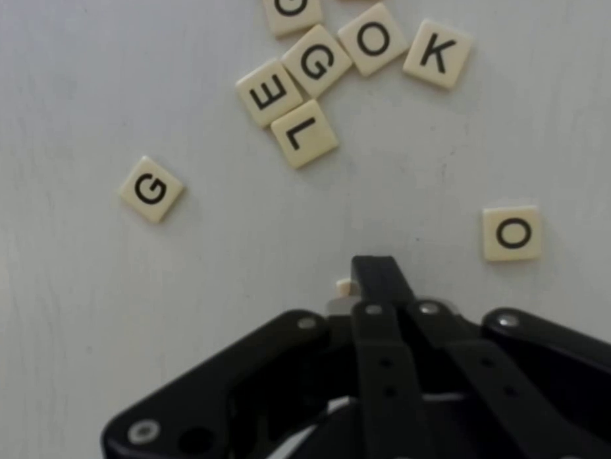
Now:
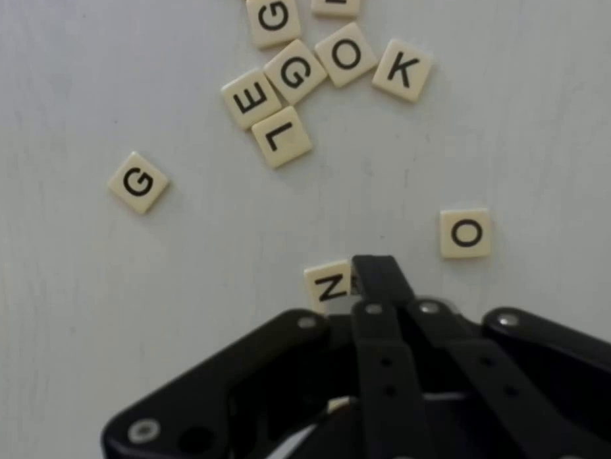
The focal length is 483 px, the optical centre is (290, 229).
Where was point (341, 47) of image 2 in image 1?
[367, 31]
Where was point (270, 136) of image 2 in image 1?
[291, 133]
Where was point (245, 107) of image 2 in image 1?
[263, 102]
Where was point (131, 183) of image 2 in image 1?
[143, 190]
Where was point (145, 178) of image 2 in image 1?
[157, 184]
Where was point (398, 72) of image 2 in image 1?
[431, 57]
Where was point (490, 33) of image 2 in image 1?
[537, 8]
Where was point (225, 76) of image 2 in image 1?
[240, 70]
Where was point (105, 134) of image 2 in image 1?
[113, 138]
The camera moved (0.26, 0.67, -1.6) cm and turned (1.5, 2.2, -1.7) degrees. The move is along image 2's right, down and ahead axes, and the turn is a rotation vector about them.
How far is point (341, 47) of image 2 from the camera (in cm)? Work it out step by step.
Match in image 1: (367, 31)
Lens distortion: small
Corrected for the turn = (367, 31) rotated by (-1.5, -2.2, 1.7) degrees = (353, 49)
Disparity in x = 353 - 341 = 12 px
Pixels from centre = 353 - 290 = 63 px
Depth = (focal length * move right - pixels from centre * move ahead) / disparity = (483 * 0.26 - 63 * (-1.6)) / 12 = (125.58 - (-100.8)) / 12 = 226.38 / 12 = 18.9 cm
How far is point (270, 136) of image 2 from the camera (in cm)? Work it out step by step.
Match in image 1: (291, 133)
Lens distortion: small
Corrected for the turn = (291, 133) rotated by (-1.5, -2.2, 1.7) degrees = (275, 146)
Disparity in y = 146 - 136 = 10 px
Pixels from centre = 146 - 229 = -83 px
Depth = (focal length * move down - pixels from centre * move ahead) / disparity = (483 * 0.67 - (-83) * (-1.6)) / 10 = (323.61 - 132.8) / 10 = 190.81 / 10 = 19.1 cm
